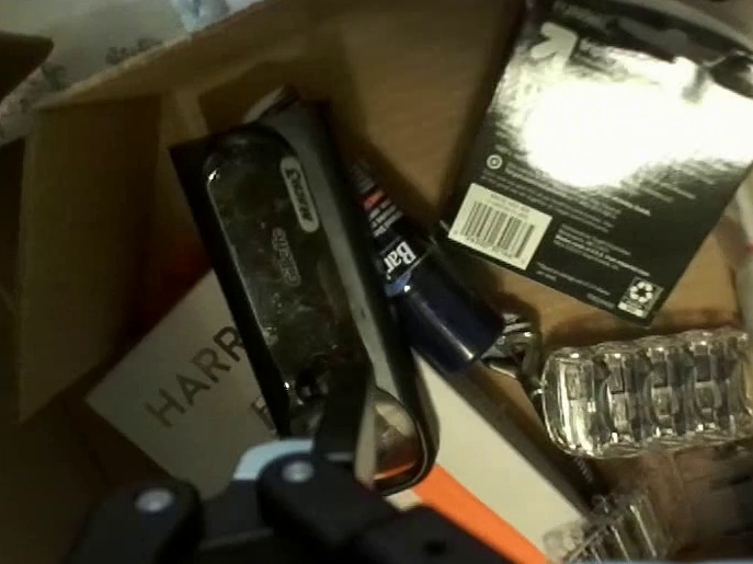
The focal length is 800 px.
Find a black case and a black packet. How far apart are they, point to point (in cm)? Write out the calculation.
Black case: at (297, 294), depth ≈ 28.7 cm
Black packet: at (604, 151), depth ≈ 28.5 cm
Difference in the image plane ≈ 12.1 cm
Depth difference = 28.7 - 28.5 = 0.2 cm
Distance = sqrt(difference in the image plane^2 + depth difference^2) = sqrt(12.1^2 + 0.2^2) = 12.1 cm
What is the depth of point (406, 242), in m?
0.302
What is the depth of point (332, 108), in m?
0.316
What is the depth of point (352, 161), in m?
0.311
